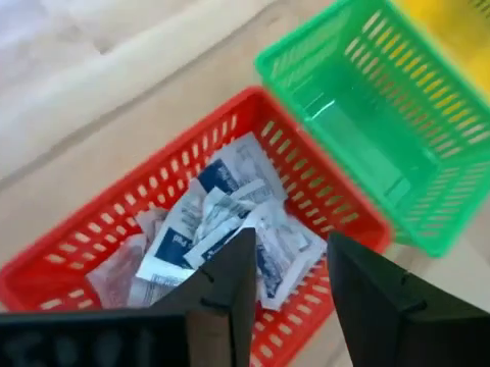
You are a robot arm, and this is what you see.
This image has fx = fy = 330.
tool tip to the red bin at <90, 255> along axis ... 6 cm
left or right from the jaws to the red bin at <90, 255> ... left
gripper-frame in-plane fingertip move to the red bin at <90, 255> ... left 11 cm, down 4 cm
